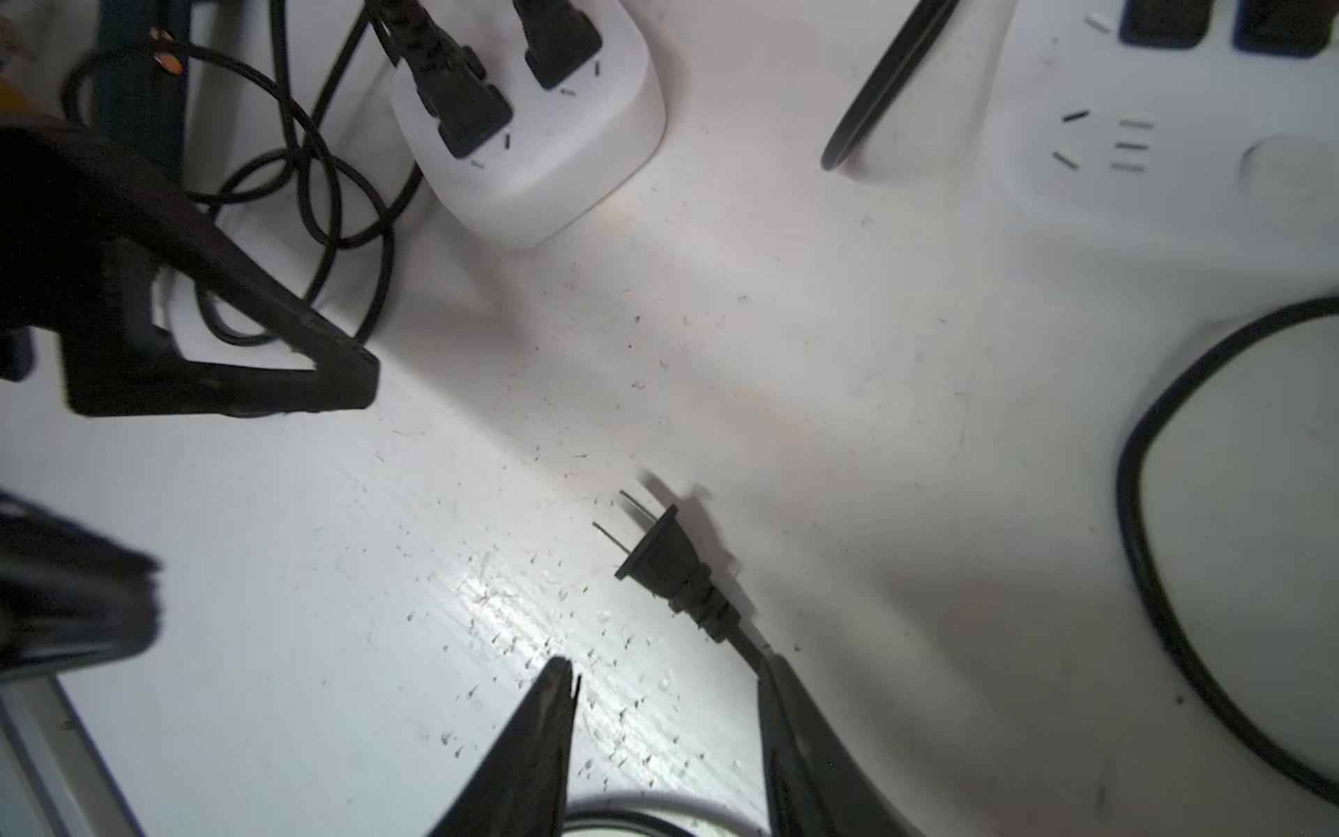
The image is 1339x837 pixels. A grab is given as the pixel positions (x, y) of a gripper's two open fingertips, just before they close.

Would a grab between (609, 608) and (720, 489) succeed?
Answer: Yes

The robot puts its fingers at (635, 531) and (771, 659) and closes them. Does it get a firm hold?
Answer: No

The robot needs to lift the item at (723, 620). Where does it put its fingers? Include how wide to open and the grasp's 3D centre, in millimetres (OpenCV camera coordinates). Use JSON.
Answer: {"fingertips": [[668, 647], [734, 533]], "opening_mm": 40, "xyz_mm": [12, 53, 153]}

